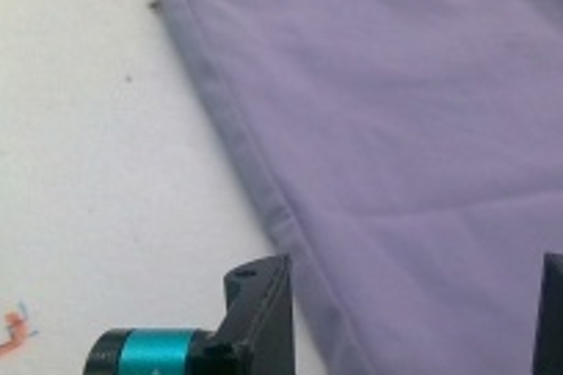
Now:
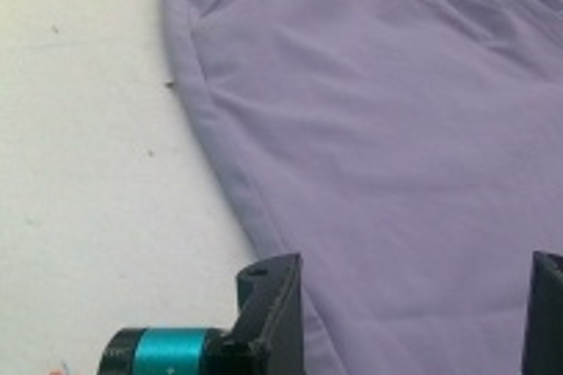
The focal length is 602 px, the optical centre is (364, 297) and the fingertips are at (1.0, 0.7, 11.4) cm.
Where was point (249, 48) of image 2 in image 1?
out of view
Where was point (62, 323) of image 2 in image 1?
[21, 262]
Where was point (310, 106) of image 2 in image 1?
[301, 10]
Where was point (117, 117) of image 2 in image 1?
[93, 40]
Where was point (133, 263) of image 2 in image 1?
[104, 197]
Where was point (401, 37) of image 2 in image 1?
out of view
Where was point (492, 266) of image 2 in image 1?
[480, 158]
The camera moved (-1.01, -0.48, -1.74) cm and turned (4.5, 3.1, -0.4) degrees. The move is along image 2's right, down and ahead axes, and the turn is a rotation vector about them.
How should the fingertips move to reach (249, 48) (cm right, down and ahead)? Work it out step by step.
Match in image 1: out of view, so can't triangulate
Depth by eye ≈ 26.1 cm
Right of the camera = (x − centre x) × depth / focal length = (249 − 364) × 26.1 / 602 = -5.0 cm
Down from the camera = (y − centre y) × depth / focal length = (48 − 297) × 26.1 / 602 = -10.8 cm
From the fingertips = (right, down, depth) − fingertips = (-5.0, -10.8, 26.1) − (1.0, 0.7, 11.4) = (-6.0, -11.5, 14.7) cm
If I closed now, would that point be between the fingertips? no
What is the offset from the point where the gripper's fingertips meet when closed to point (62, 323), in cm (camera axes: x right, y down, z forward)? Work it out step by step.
Match in image 1: (21, 262)
Lens distortion: small
Corrected for the turn = (21, 262) rotated by (-4.5, -3.1, 0.4) degrees = (-23, 306)
Disparity in x = -23 − 62 = -85 px
Pixels from centre = -23 − 364 = -387 px
Depth = (focal length × move right − pixels from centre × move ahead) / disparity = (602 × (-1.01) − (-387) × (-1.74)) / (-85) = (-608.02 − 673.38) / (-85) = -1281.4 / (-85) = 15.1 cm
Right of the camera = (x − centre x) × depth / focal length = (62 − 364) × 15.1 / 602 = -7.6 cm
Down from the camera = (y − centre y) × depth / focal length = (323 − 297) × 15.1 / 602 = 0.7 cm
From the fingertips = (right, down, depth) − fingertips = (-7.6, 0.7, 15.1) − (1.0, 0.7, 11.4) = (-8.6, 0.0, 3.7) cm
If I closed now, would that point be between the fingertips? no
